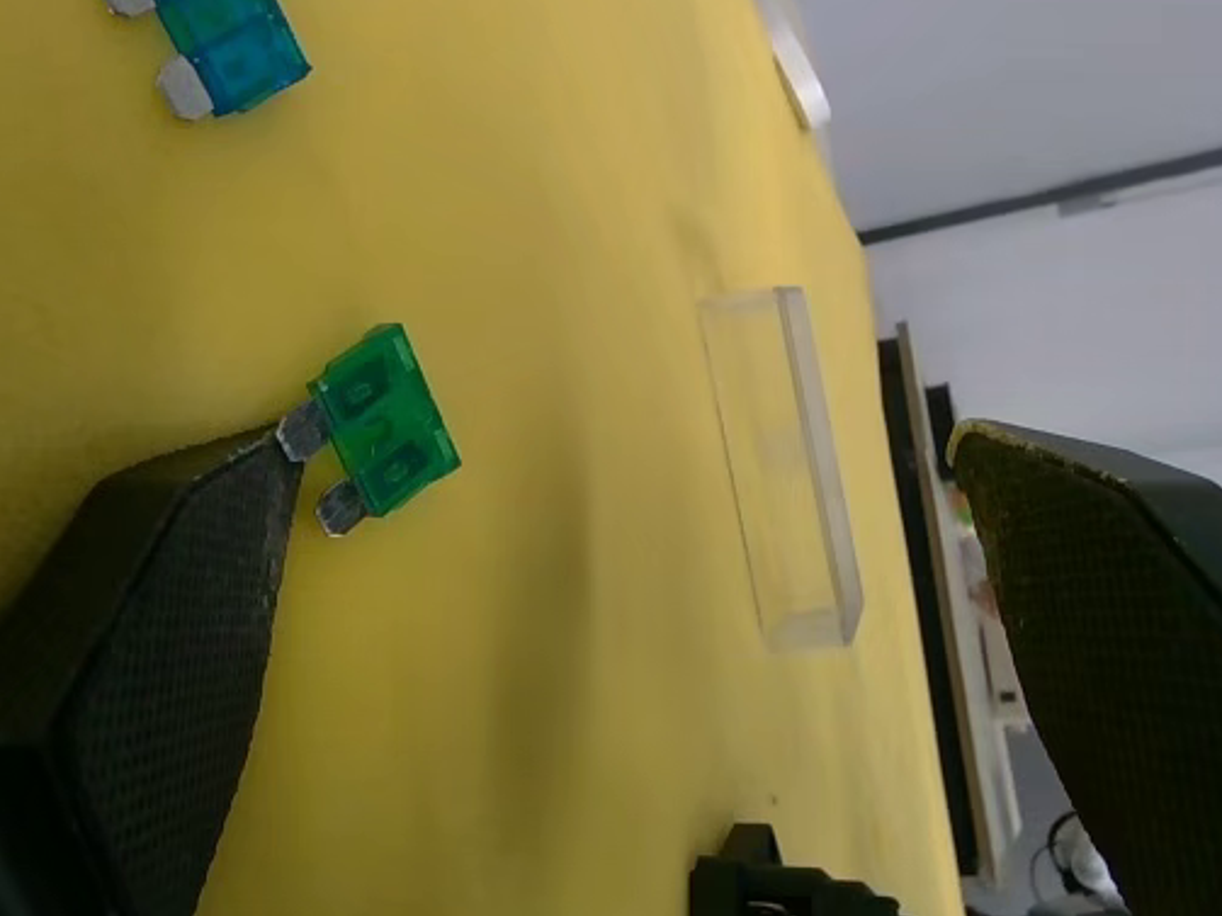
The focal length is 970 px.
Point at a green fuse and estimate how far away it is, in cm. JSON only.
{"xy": [385, 426], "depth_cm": 10.2}
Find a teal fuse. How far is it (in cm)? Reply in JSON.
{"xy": [210, 6], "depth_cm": 9.0}
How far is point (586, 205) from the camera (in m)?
0.181
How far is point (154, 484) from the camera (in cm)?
6.9
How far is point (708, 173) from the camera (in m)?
0.281
